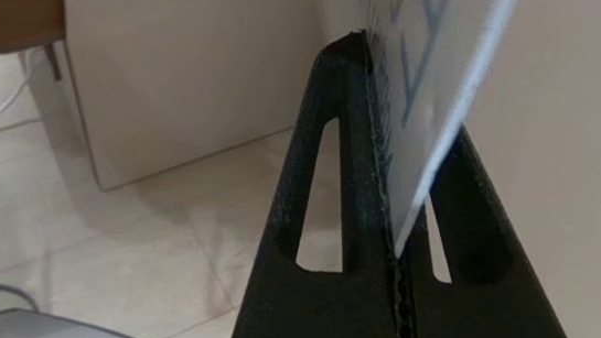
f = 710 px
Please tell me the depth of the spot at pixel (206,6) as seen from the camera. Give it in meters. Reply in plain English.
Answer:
The depth of the spot at pixel (206,6) is 0.931 meters.
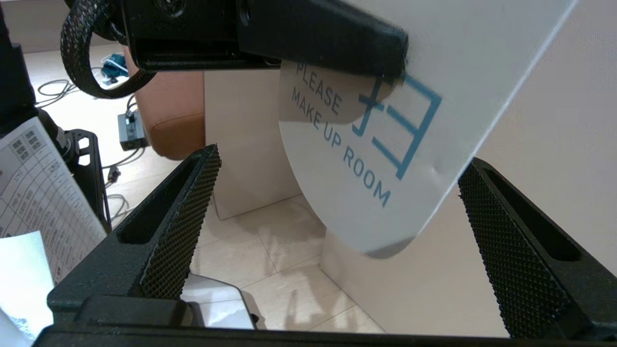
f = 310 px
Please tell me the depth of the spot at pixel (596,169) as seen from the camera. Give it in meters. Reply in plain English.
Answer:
The depth of the spot at pixel (596,169) is 0.316 meters.
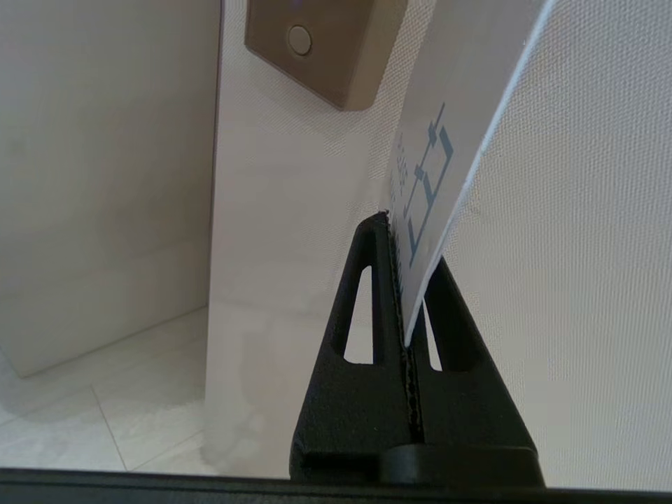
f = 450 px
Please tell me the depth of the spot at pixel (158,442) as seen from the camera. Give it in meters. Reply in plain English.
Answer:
The depth of the spot at pixel (158,442) is 0.868 meters.
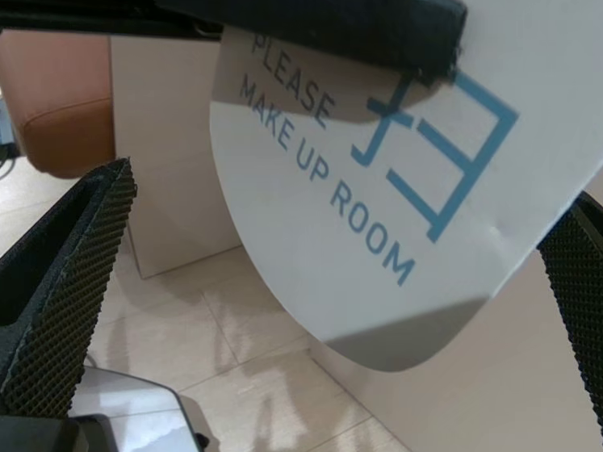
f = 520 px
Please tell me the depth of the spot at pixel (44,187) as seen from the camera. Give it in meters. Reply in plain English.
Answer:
The depth of the spot at pixel (44,187) is 1.251 meters.
